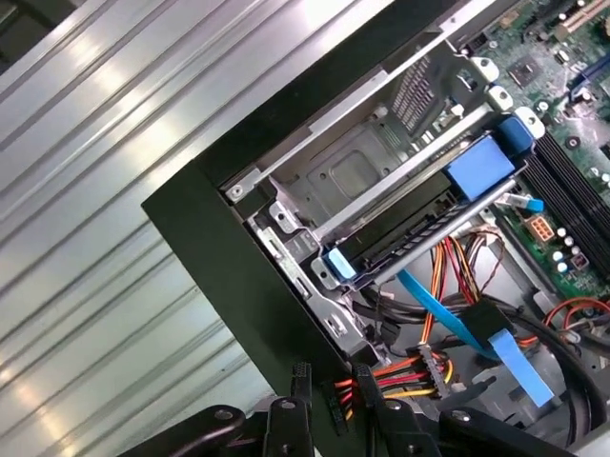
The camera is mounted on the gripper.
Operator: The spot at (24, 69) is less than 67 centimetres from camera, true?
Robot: yes
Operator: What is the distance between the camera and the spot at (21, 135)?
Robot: Somewhere near 37.7 centimetres.
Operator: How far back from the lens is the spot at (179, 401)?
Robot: The spot at (179, 401) sits about 36.1 centimetres away.
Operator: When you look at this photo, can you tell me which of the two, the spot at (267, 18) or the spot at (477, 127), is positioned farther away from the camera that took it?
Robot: The spot at (267, 18) is the more distant one.
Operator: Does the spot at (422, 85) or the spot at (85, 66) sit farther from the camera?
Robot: The spot at (85, 66).
